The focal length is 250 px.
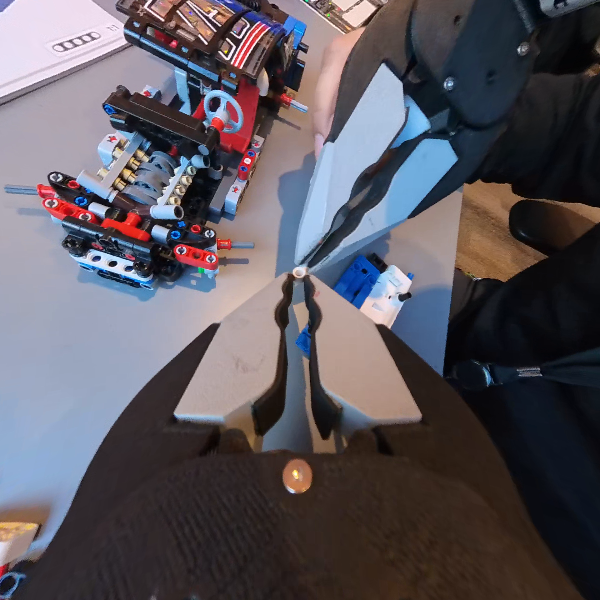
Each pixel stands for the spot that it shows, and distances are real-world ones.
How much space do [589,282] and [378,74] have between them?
0.24 m

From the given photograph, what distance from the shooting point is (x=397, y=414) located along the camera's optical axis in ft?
0.21

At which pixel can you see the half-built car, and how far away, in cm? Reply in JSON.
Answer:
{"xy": [156, 168], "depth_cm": 14.5}

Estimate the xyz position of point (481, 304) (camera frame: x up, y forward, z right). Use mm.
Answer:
(-5, 324, 233)

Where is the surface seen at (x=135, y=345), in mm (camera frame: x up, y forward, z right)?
(-26, 142, -93)

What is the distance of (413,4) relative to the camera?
0.11 m

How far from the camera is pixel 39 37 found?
182mm

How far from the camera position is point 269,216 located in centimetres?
19.7

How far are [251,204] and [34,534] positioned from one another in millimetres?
207

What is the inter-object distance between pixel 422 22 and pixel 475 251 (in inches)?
58.16

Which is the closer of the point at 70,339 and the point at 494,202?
the point at 70,339

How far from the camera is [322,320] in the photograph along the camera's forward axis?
0.10m

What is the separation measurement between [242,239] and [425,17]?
0.15 metres

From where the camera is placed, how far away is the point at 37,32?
0.601ft

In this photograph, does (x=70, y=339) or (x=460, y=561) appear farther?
(x=70, y=339)

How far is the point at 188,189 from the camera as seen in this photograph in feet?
0.54

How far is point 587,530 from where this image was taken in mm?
176

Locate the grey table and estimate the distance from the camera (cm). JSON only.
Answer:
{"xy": [97, 357], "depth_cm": 13.5}

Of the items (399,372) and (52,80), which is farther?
(52,80)
